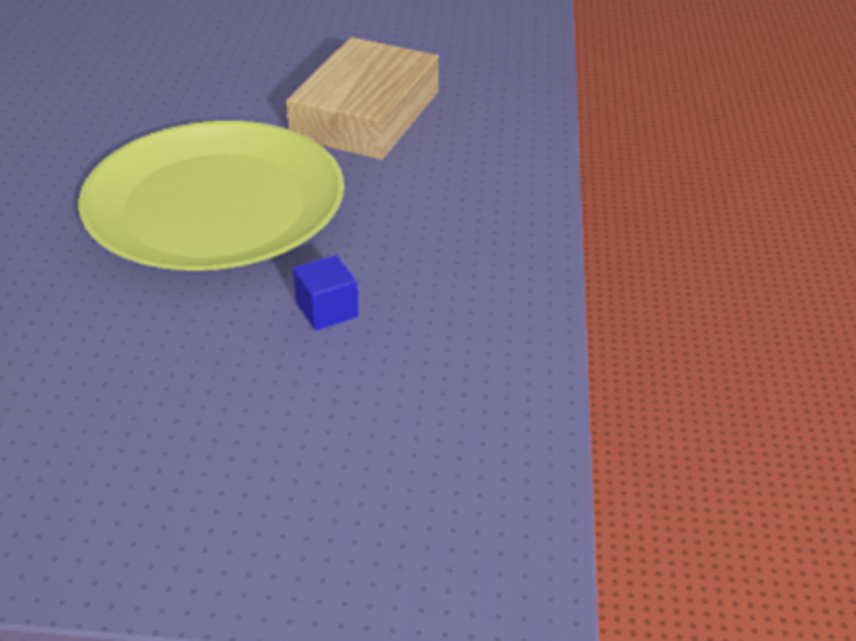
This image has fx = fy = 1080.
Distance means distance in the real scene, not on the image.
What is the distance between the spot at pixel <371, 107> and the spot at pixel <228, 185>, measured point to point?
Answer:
11.5 cm
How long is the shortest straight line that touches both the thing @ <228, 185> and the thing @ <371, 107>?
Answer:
1.0 cm
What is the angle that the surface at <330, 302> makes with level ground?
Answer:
89°
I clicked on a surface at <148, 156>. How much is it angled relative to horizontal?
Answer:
23°
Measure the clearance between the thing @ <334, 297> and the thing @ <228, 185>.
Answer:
3.2 cm
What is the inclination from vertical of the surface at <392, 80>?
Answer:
90°
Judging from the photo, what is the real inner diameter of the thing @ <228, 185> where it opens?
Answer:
16.6 cm
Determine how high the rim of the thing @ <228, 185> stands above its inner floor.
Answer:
1.1 cm
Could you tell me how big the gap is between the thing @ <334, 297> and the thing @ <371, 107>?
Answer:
14.8 cm
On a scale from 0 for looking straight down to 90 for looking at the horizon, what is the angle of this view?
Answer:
49°
